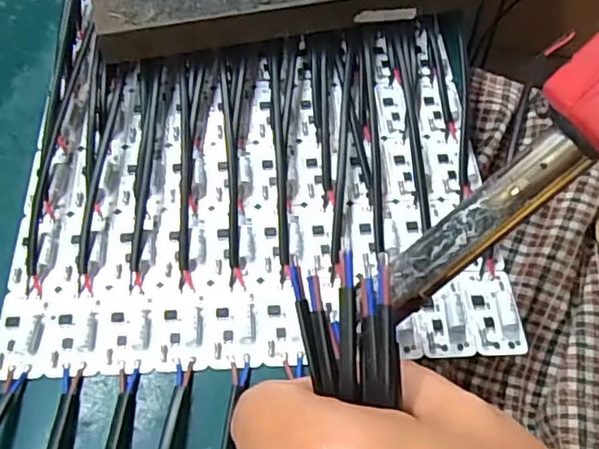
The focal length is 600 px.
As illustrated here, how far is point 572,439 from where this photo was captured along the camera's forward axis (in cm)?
28.0

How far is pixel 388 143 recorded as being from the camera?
275 mm

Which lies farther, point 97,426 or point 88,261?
point 88,261

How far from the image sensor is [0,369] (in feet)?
0.704

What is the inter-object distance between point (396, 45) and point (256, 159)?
98 millimetres

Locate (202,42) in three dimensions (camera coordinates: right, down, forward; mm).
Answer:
(-46, -86, 280)

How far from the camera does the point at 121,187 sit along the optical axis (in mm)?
257

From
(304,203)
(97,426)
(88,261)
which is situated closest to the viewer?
(97,426)

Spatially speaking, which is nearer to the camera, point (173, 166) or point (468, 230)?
point (468, 230)

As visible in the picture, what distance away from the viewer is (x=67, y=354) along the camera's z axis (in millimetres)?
218

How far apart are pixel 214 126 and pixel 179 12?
5.4cm

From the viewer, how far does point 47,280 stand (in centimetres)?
23.3

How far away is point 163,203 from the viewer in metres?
0.254

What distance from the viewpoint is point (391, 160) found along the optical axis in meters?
0.269

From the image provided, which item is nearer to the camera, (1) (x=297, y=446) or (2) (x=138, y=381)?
(1) (x=297, y=446)

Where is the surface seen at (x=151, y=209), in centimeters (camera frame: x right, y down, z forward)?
(-6.3, -0.6, 25.2)

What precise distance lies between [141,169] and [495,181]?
15.2cm

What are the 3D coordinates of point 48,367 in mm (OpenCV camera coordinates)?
(-91, 52, 216)

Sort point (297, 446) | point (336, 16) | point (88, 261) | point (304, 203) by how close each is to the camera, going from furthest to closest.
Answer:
point (336, 16) → point (304, 203) → point (88, 261) → point (297, 446)

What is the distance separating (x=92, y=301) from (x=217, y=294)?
4.8 centimetres

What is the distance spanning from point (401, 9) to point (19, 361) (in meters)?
0.233

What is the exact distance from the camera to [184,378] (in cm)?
21.5
